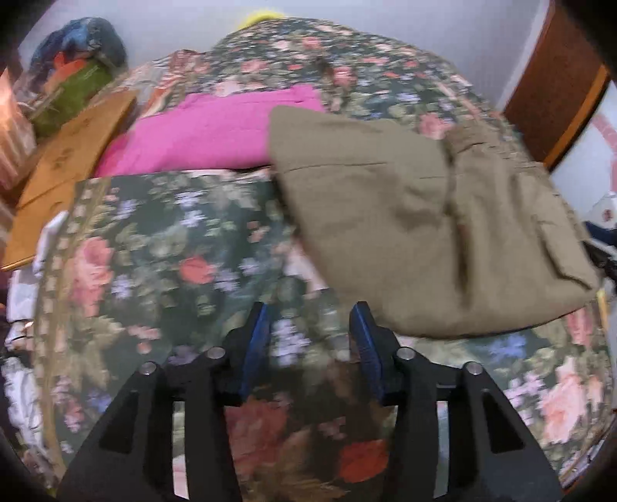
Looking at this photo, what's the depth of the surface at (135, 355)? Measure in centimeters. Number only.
10
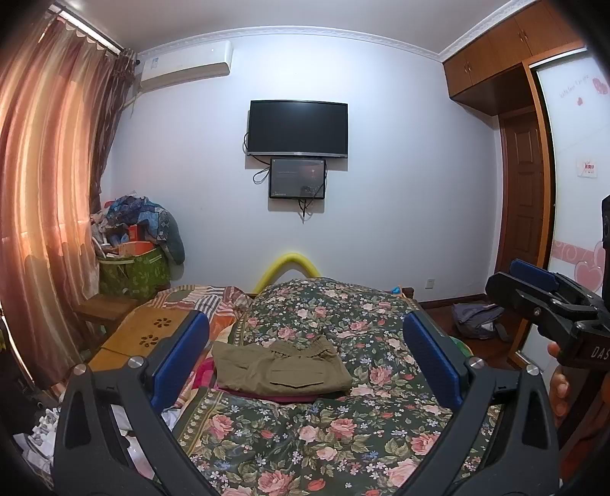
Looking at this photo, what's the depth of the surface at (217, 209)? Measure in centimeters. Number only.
166
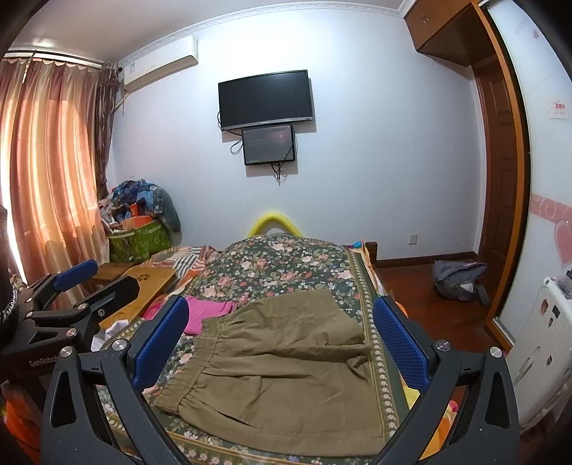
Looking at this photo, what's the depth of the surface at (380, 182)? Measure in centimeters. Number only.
163
